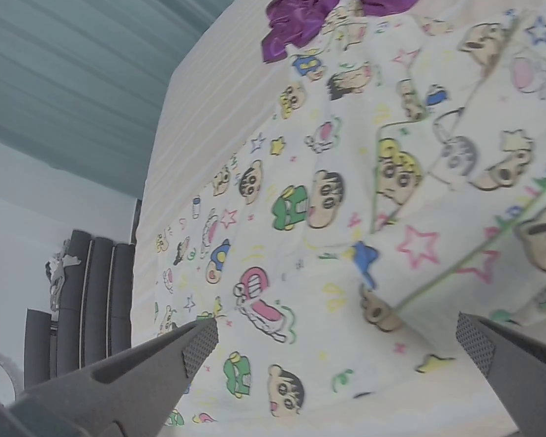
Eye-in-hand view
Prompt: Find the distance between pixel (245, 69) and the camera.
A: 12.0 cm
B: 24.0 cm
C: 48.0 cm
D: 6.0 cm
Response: C: 48.0 cm

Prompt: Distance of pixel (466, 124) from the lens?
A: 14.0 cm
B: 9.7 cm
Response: A: 14.0 cm

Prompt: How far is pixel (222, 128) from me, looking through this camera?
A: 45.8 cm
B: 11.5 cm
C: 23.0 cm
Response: A: 45.8 cm

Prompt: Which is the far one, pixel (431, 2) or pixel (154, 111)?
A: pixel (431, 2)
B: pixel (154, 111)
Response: B: pixel (154, 111)

